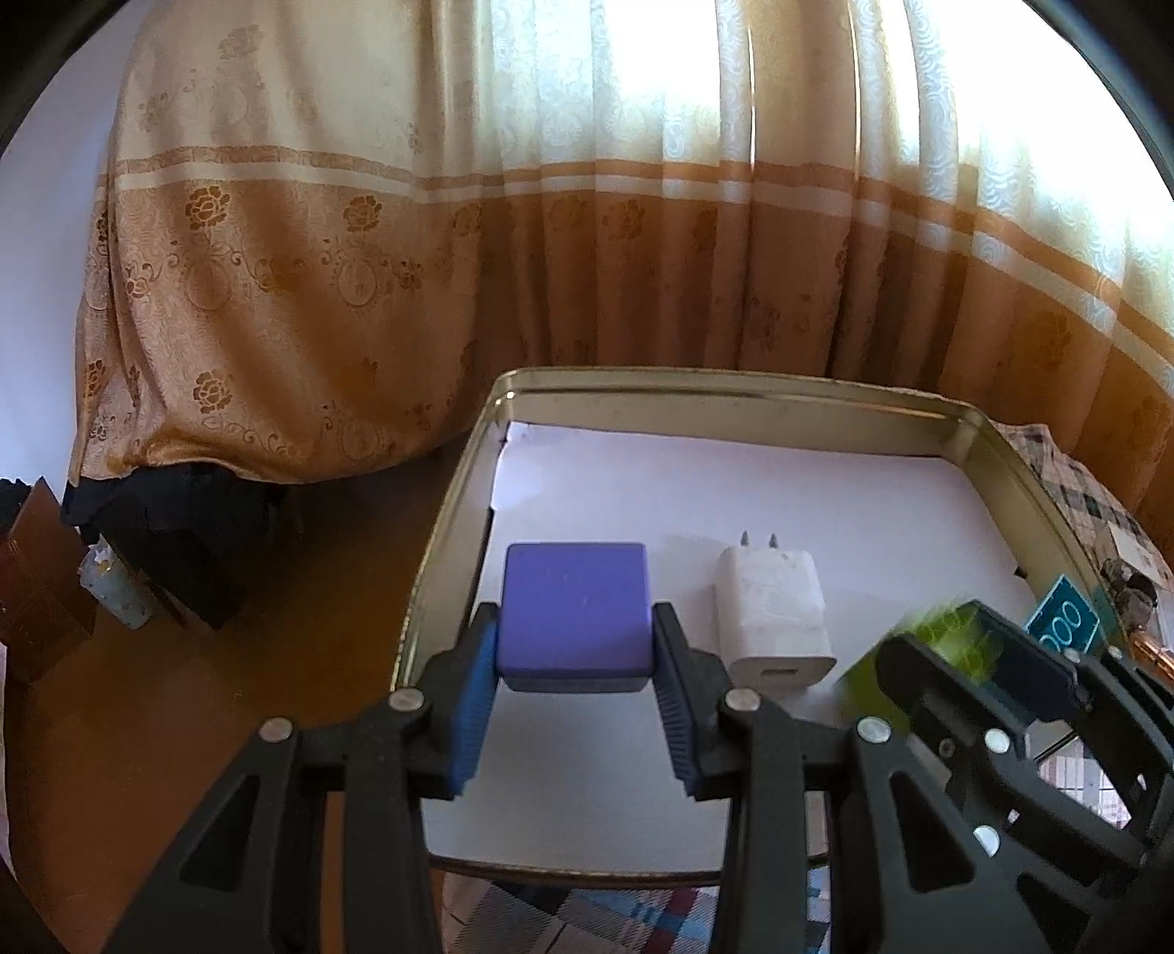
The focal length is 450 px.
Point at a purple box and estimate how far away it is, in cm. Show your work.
Location: (577, 610)
Edge pixels: (500, 617), (650, 617)
Size in pixels = 650 − 500 = 150 px
Physical size ≈ 3.8 cm
Depth = focal length × physical size / size in pixels = 450 × 3.8 / 150 = 11.4 cm
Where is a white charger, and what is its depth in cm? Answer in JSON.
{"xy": [772, 630], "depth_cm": 12.8}
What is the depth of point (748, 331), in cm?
62.1
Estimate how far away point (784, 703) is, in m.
0.129
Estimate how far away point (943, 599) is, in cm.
15.0
